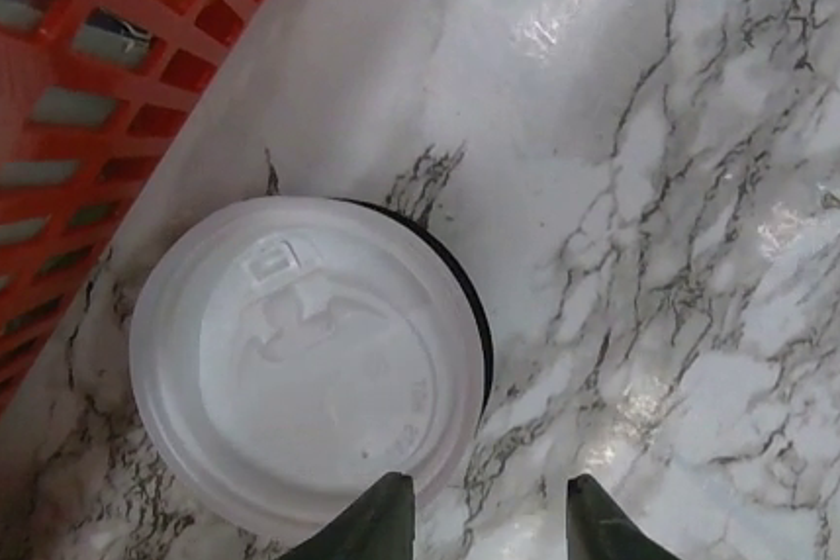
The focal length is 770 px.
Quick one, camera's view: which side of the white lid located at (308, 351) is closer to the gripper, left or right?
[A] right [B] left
[A] right
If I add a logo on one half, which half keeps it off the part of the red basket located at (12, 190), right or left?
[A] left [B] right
[B] right
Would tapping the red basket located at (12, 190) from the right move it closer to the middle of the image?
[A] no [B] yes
[A] no
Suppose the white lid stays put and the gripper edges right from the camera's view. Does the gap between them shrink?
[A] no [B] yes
[A] no
